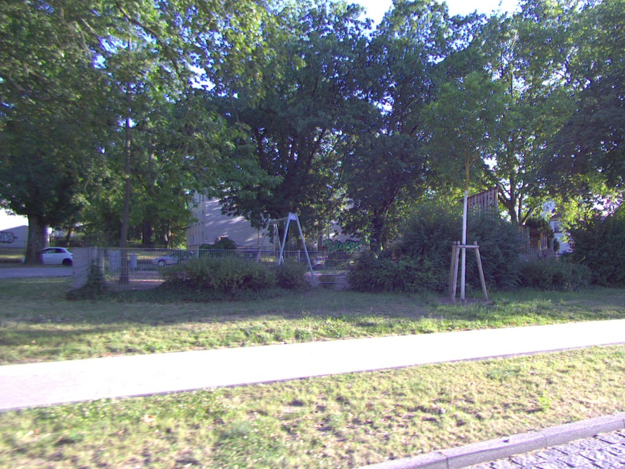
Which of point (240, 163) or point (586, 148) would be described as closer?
point (240, 163)

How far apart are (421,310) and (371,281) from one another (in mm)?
3148

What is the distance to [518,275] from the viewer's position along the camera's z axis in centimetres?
1378

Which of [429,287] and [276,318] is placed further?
[429,287]

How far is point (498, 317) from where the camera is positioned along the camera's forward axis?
834 cm

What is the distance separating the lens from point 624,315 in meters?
8.66

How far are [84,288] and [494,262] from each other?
10.5 m

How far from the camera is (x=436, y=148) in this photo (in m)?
10.3

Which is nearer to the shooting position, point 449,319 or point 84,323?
point 84,323

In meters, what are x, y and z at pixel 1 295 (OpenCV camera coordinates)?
(-6.62, 1.26, 10.28)

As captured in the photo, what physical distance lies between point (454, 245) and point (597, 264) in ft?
26.2

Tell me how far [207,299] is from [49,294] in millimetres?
3269

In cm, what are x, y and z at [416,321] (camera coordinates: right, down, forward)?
(185, 149, 771)

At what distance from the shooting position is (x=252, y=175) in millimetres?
13364

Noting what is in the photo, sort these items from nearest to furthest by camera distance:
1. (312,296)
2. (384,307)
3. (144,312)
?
(144,312)
(384,307)
(312,296)

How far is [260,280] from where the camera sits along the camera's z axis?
10785mm

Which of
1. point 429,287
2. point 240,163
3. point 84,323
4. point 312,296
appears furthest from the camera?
point 240,163

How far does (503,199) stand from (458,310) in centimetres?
3464

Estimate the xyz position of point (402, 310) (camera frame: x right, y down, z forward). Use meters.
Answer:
(1.75, 1.43, 8.47)

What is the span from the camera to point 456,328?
23.7 ft

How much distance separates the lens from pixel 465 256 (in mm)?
11598

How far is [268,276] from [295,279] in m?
0.82

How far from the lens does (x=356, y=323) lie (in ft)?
24.7
